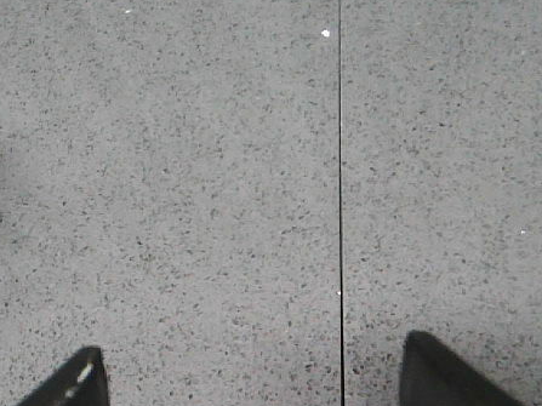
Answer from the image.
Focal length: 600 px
Can you tell if pixel 74,346 is more than 200 mm away from the camera? Write 1 for yes and 0 for no.
1
Can you tell if pixel 220,309 is more than 560 mm away from the camera? Write 1 for yes and 0 for no.
0
Can you tell if pixel 494,120 is more than 300 mm away from the camera? Write 1 for yes and 0 for no.
1
Can you tell if pixel 479,282 is more than 160 mm away from the camera? Write 1 for yes and 0 for no.
1
Can you tell if pixel 117,29 is more than 690 mm away from the camera? Write 1 for yes and 0 for no.
0
Can you tell if pixel 437,207 is more than 500 mm away from the camera? Write 1 for yes and 0 for no.
0
is pixel 434,146 closer than 200 mm to the camera
Write 1 for yes and 0 for no.
0
Measure the straight-line distance from pixel 434,146 to pixel 479,282. Answer in mm.
87
